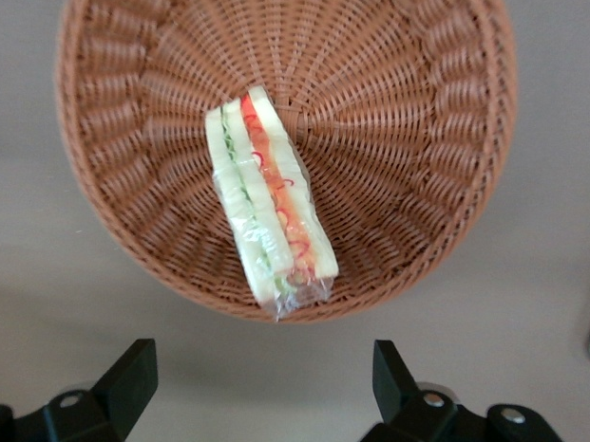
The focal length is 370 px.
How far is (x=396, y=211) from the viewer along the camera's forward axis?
0.952ft

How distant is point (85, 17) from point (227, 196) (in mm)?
144

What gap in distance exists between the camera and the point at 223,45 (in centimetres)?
26.3

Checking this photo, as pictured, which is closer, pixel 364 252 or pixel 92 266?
pixel 364 252

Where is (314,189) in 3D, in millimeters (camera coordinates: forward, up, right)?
(294, 25, 15)

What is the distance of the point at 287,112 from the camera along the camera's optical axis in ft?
0.900

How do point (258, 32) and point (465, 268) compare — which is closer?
point (258, 32)

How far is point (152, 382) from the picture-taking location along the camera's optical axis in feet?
0.463

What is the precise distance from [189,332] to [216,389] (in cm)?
7.7

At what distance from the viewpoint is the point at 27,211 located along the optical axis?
1.091ft

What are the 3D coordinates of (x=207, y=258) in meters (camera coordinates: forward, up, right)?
(0.303, -0.031, -0.072)

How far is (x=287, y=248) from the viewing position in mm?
194

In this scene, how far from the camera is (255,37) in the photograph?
0.260 m

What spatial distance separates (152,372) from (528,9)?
1.040ft

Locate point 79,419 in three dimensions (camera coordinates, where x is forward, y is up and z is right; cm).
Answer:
(9.5, -5.2, -5.6)

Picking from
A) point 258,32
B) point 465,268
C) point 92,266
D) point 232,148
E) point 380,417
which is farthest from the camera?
point 380,417

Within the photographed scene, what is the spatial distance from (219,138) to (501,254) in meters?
0.255

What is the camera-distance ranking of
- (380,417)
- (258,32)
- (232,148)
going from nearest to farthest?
(232,148), (258,32), (380,417)

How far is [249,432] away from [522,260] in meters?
0.340

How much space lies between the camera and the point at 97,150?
26.1 cm

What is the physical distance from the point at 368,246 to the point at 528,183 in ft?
0.454

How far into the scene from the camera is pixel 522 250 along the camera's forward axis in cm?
31.5

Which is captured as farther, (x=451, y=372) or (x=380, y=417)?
(x=380, y=417)
